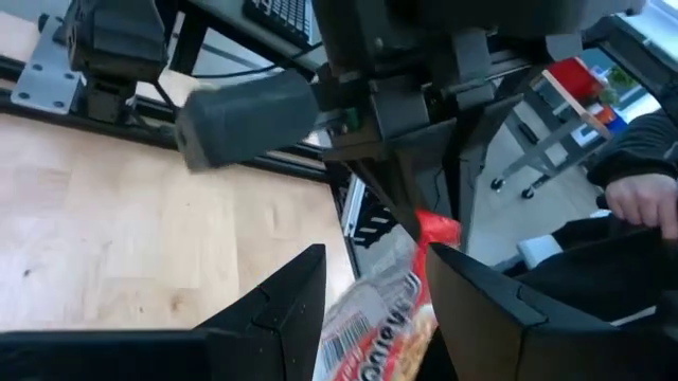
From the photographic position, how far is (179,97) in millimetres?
544

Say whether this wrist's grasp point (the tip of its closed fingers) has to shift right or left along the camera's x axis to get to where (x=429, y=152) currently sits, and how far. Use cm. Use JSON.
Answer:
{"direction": "right", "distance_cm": 2.5}

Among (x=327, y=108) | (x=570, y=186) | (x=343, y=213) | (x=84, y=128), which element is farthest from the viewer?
(x=570, y=186)

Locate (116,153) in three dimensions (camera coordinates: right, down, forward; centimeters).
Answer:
(-28.7, -5.1, 43.2)

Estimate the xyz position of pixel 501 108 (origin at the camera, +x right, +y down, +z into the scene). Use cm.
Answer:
(6.8, -3.6, 14.5)

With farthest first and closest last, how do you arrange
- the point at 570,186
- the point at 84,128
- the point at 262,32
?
the point at 570,186 → the point at 262,32 → the point at 84,128

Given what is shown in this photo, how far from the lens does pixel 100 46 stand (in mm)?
350

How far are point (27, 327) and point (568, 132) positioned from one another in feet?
12.10

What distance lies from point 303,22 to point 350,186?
407mm

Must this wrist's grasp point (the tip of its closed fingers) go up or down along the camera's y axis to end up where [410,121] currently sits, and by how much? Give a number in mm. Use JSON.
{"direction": "up", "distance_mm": 46}

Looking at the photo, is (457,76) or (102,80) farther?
(102,80)

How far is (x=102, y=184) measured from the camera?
39.8 cm

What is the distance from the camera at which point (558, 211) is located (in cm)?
411.0

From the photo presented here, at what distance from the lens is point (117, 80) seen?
39.3 cm

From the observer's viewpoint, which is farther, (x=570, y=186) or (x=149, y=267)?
(x=570, y=186)

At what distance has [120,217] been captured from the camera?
388 mm

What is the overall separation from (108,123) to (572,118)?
3.59 m

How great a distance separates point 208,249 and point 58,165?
0.19 m

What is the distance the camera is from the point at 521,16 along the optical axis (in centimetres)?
9.2

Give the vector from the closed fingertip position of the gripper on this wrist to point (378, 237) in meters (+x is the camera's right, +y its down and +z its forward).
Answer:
(0.078, 0.085, 0.715)

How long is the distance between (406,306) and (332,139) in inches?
2.90

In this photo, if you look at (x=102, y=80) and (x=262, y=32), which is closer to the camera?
(x=102, y=80)

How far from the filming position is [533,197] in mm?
3911

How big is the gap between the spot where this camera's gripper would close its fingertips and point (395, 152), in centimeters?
4.0

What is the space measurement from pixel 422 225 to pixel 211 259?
344 mm

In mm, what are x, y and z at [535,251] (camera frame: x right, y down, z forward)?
(601, 178, 1057)

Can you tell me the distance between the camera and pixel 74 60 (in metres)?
0.37
